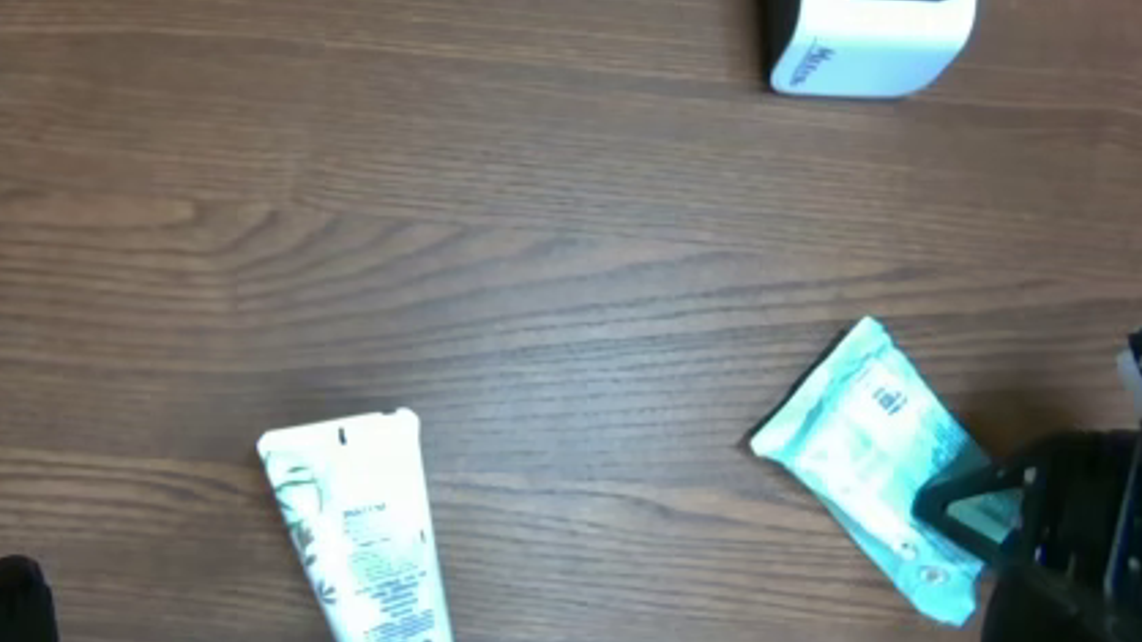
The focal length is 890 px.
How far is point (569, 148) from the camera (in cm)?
45.9
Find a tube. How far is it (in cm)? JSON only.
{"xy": [340, 465], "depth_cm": 38.5}
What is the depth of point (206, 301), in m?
0.42
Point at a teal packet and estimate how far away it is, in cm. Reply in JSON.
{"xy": [861, 433], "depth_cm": 42.8}
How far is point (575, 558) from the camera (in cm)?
41.3
